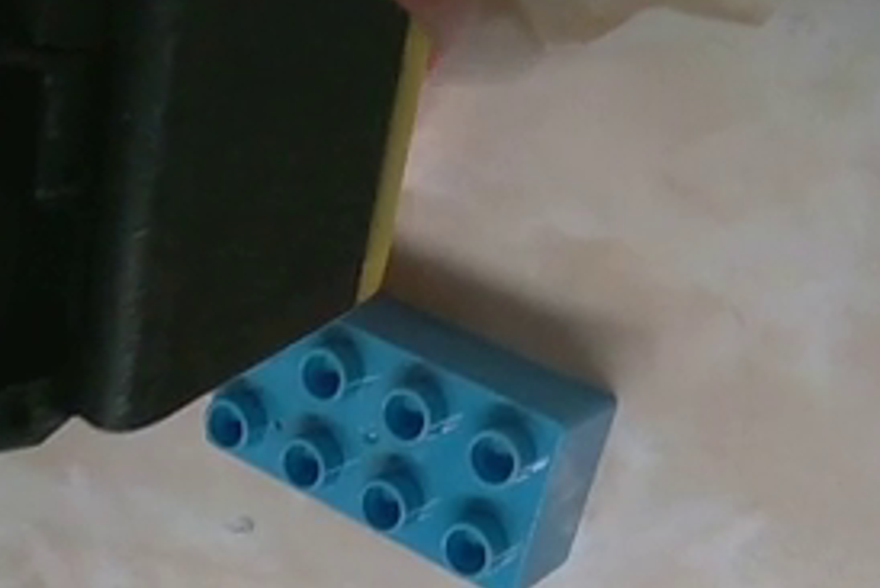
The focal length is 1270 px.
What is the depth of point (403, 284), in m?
0.21
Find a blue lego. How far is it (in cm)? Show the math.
Position in the image: (409, 422)
Endpoints: (366, 526), (462, 333)
Size in pixels = √((462 − 366)² + (526 − 333)²) = 216 px
Actual size ≈ 3.4 cm
Depth = focal length × actual size / size in pixels = 1270 × 3.4 / 216 = 20.0 cm
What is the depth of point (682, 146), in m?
0.19
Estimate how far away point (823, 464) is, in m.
0.19
